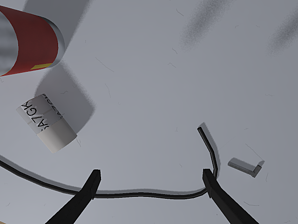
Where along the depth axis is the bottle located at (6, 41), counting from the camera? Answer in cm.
Approximately 14.2 cm.
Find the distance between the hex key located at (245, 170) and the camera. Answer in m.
The depth is 0.254 m.
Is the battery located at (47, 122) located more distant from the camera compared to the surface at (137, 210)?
nope
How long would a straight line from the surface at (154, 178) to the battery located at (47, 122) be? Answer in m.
They're about 0.149 m apart.
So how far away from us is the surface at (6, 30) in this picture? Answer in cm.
14.3 cm.
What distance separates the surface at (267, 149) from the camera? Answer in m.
Somewhere near 0.250 m.
